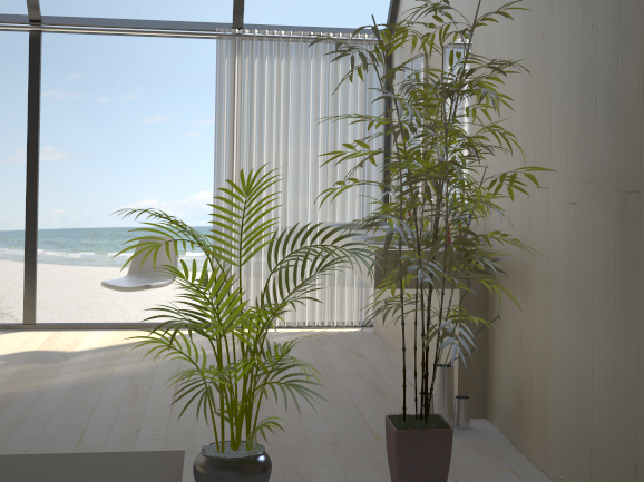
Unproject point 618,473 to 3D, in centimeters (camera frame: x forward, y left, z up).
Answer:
(310, -93, -72)

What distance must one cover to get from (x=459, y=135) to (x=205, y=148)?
14.2m

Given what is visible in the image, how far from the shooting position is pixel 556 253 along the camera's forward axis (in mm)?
3641

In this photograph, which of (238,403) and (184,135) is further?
(184,135)

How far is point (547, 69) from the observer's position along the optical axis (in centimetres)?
372

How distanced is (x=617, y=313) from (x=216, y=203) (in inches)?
165

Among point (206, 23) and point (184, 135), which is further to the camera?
point (184, 135)

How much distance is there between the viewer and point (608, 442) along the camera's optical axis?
10.4ft

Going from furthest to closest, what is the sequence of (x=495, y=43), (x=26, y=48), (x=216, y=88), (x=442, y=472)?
(x=26, y=48)
(x=216, y=88)
(x=495, y=43)
(x=442, y=472)

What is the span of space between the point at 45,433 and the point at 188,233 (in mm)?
1576

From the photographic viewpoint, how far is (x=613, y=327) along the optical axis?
3.13m

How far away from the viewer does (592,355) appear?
3.30 m

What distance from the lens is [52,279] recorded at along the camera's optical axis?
16868mm

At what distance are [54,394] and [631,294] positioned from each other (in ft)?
10.2

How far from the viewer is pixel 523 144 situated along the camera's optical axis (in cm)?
403

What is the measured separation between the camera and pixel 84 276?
55.7ft

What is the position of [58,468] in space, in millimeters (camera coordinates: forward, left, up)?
(4018, 1032, -887)

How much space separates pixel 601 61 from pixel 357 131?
150 inches

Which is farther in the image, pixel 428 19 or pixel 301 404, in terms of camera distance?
pixel 428 19

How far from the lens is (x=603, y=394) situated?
321cm

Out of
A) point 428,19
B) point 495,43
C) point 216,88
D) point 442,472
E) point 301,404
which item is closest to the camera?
point 442,472

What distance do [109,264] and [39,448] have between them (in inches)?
520

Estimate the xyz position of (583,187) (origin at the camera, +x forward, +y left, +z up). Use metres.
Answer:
(3.37, -0.90, 0.18)
